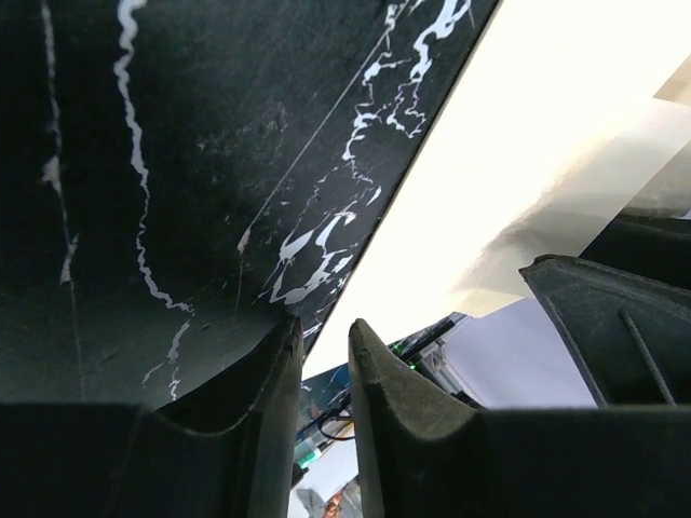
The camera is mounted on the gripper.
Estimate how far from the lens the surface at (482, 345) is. 84.3 cm
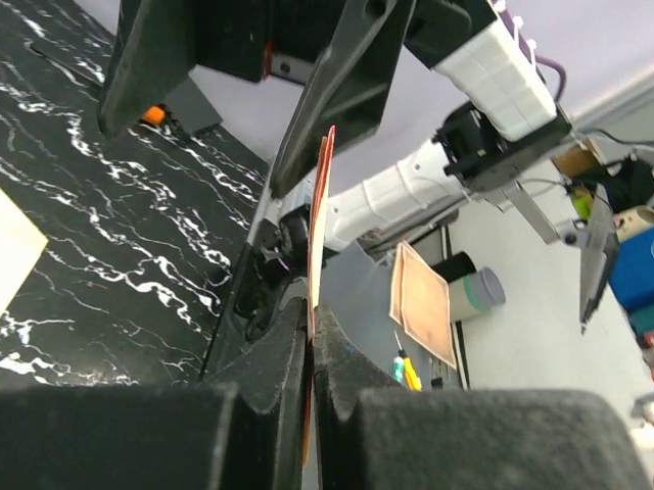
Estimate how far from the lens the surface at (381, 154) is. 87.4 cm
